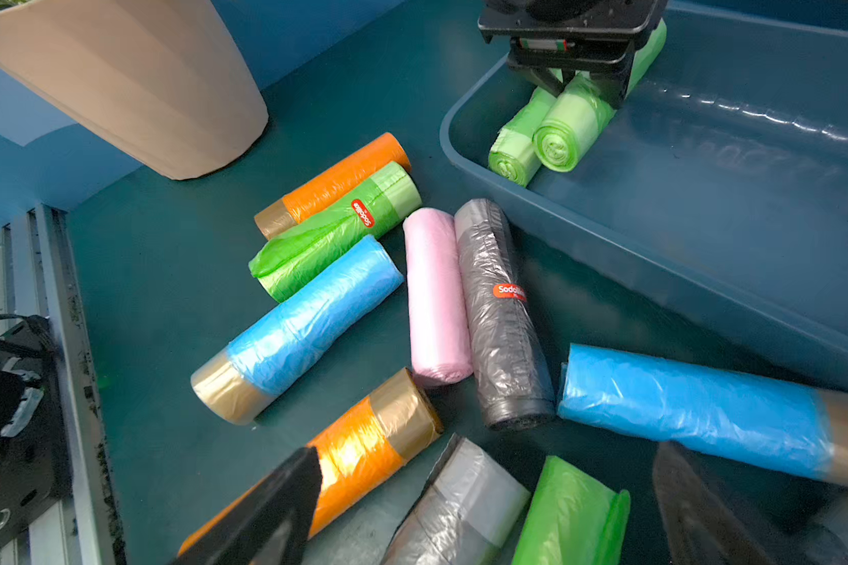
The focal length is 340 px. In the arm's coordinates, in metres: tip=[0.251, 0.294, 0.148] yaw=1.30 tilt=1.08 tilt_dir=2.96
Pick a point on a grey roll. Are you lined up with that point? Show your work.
Grey roll: pixel (454, 525)
Where the gripper would land if lowered vertically: (511, 504)
Error right in the image ≈ -0.028 m
Error up in the image ≈ -0.009 m
Image right, in the arm's axes = (cos(yaw), sin(yaw)) = (cos(1.30), sin(1.30)) = (0.267, 0.964)
Image up, in the arm's axes = (-sin(yaw), cos(yaw)) = (-0.964, 0.267)
Move = error right × image right + error up × image up = -0.028 × (0.267, 0.964) + (-0.009) × (-0.964, 0.267) = (0.001, -0.029) m
New position = tip + move = (0.251, 0.294) + (0.001, -0.029) = (0.252, 0.265) m
Distance to move = √(0.001² + (-0.029)²) = 0.029 m
Lined up (within 0.02 m)? 0.029 ≥ 0.02, so no
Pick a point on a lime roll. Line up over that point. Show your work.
Lime roll: pixel (566, 525)
Where the gripper would land if lowered vertically: (511, 504)
Error right in the image ≈ 0.026 m
Error up in the image ≈ -0.008 m
Image right, in the arm's axes = (cos(yaw), sin(yaw)) = (cos(1.30), sin(1.30)) = (0.267, 0.964)
Image up, in the arm's axes = (-sin(yaw), cos(yaw)) = (-0.964, 0.267)
Move = error right × image right + error up × image up = 0.026 × (0.267, 0.964) + (-0.008) × (-0.964, 0.267) = (0.015, 0.023) m
New position = tip + move = (0.251, 0.294) + (0.015, 0.023) = (0.266, 0.317) m
Distance to move = √(0.015² + 0.023²) = 0.027 m
Lined up before moving (within 0.02 m)? 0.027 ≥ 0.02, so no
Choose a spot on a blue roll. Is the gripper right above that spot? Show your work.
Blue roll: pixel (697, 408)
Where the gripper would land if lowered vertically: (511, 504)
Error right in the image ≈ 0.100 m
Error up in the image ≈ 0.040 m
Image right, in the arm's axes = (cos(yaw), sin(yaw)) = (cos(1.30), sin(1.30)) = (0.267, 0.964)
Image up, in the arm's axes = (-sin(yaw), cos(yaw)) = (-0.964, 0.267)
Move = error right × image right + error up × image up = 0.100 × (0.267, 0.964) + 0.040 × (-0.964, 0.267) = (-0.012, 0.107) m
New position = tip + move = (0.251, 0.294) + (-0.012, 0.107) = (0.239, 0.401) m
Distance to move = √((-0.012)² + 0.107²) = 0.108 m
Lined up (within 0.02 m)? 0.108 ≥ 0.02, so no
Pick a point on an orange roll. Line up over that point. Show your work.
Orange roll: pixel (365, 447)
Where the gripper would land if lowered vertically: (511, 504)
Error right in the image ≈ -0.083 m
Error up in the image ≈ 0.026 m
Image right, in the arm's axes = (cos(yaw), sin(yaw)) = (cos(1.30), sin(1.30)) = (0.267, 0.964)
Image up, in the arm's axes = (-sin(yaw), cos(yaw)) = (-0.964, 0.267)
Move = error right × image right + error up × image up = -0.083 × (0.267, 0.964) + 0.026 × (-0.964, 0.267) = (-0.047, -0.073) m
New position = tip + move = (0.251, 0.294) + (-0.047, -0.073) = (0.204, 0.221) m
Distance to move = √((-0.047)² + (-0.073)²) = 0.087 m
Lined up before moving (within 0.02 m)? 0.087 ≥ 0.02, so no
